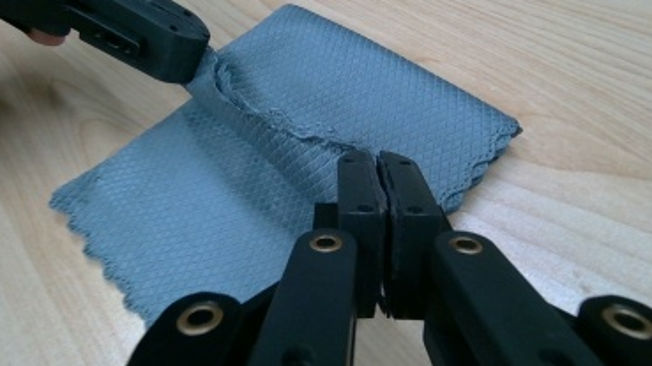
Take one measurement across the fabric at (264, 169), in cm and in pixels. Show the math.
Actual size ~ 14.0 cm
Edge pixels: (105, 264), (429, 73)
Size in pixels = sqrt((429 - 105)**2 + (264 - 73)**2) = 376 px
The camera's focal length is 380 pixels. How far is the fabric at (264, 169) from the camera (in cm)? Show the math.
Distance = focal length * actual size / size in pixels = 380 * 14.0 / 376 = 14.1 cm
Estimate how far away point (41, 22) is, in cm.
12.3
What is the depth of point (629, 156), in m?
0.136
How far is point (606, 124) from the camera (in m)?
0.144
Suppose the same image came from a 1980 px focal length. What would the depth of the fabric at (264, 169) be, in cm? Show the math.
Distance = focal length * actual size / size in pixels = 1980 * 14.0 / 376 = 73.7 cm
